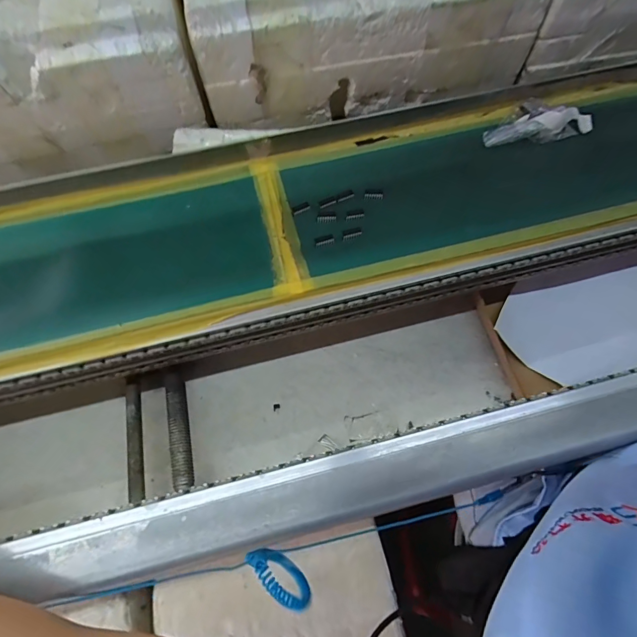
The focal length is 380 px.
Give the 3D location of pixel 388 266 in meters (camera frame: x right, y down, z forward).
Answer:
(0.066, -0.049, 0.354)

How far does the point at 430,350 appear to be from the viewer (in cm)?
44.2

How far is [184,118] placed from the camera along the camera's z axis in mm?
506

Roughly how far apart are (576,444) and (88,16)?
2.217ft

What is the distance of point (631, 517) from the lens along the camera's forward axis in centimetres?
21.6

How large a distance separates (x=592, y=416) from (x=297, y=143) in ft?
1.270

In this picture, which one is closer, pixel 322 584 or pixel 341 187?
pixel 341 187

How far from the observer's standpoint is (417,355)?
442mm

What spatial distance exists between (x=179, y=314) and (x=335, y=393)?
0.621 ft

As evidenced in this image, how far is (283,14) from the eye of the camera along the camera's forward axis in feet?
1.449

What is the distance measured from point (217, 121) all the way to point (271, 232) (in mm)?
264

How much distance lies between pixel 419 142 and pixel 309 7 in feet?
0.683

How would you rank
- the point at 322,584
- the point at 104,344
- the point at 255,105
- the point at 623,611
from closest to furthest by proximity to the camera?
the point at 623,611 < the point at 104,344 < the point at 322,584 < the point at 255,105

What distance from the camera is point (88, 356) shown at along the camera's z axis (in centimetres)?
33.4

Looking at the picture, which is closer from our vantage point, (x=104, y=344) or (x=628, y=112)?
(x=104, y=344)

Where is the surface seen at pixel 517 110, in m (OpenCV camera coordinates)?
(0.231, -0.240, 0.435)

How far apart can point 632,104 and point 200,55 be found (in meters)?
0.534

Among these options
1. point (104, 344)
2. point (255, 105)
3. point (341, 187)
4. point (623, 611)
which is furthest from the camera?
point (255, 105)

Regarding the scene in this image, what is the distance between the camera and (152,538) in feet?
0.878

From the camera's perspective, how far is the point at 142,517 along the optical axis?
27.4cm

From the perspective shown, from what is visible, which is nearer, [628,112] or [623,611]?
[623,611]

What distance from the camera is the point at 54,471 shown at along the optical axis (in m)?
0.400

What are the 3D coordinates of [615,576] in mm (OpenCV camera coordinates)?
(141, 123, 179)
